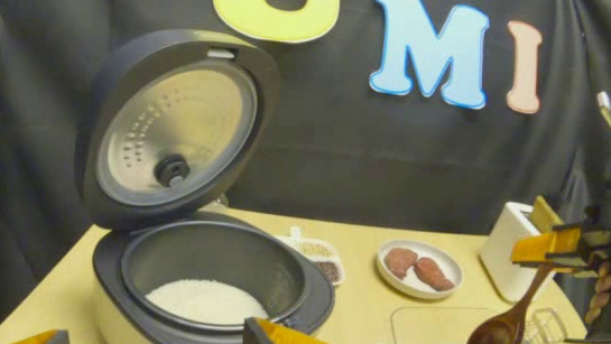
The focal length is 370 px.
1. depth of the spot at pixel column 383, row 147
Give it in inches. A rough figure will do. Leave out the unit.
38
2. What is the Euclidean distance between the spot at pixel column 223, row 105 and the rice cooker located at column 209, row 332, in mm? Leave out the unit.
278
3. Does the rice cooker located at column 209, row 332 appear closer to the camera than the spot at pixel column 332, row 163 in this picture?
Yes
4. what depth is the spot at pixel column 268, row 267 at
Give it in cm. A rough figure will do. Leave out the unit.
48
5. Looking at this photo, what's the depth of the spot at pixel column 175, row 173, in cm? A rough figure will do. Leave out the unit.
40
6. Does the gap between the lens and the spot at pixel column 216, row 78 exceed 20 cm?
Yes
